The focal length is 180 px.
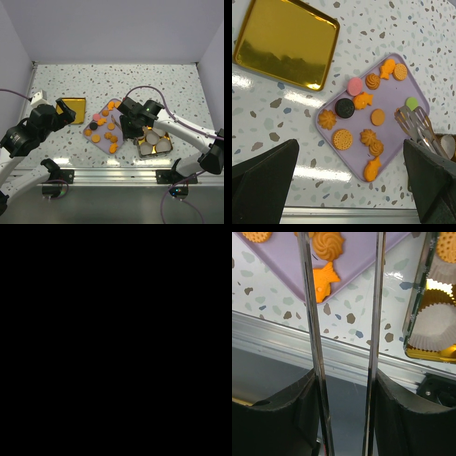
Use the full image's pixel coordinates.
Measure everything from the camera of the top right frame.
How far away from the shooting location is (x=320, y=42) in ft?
1.35

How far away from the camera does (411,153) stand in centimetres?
12.2

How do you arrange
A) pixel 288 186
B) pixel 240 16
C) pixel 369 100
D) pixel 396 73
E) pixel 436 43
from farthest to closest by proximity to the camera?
pixel 436 43
pixel 396 73
pixel 369 100
pixel 240 16
pixel 288 186

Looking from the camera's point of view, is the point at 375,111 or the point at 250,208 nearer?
the point at 250,208

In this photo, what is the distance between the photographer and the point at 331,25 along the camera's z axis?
1.387 feet

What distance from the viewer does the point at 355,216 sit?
427mm

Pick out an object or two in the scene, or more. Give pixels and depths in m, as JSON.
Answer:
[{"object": "lilac tray", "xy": [394, 90], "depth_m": 0.489}]

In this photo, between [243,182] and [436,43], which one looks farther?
[436,43]

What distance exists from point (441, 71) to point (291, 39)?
47.5 cm

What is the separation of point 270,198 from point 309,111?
0.30 metres

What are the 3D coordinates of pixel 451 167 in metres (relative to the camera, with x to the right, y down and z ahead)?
(0.052, 0.027, 0.083)

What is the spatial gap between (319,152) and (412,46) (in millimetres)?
408

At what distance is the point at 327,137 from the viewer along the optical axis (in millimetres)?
406

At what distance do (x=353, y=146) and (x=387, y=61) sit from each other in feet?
0.77

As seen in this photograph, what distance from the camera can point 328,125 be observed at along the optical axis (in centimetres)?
40.1

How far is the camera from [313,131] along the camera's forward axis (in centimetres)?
39.9

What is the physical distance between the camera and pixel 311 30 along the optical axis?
15.92 inches

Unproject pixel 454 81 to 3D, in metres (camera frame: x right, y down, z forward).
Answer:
(0.389, -0.106, 0.603)
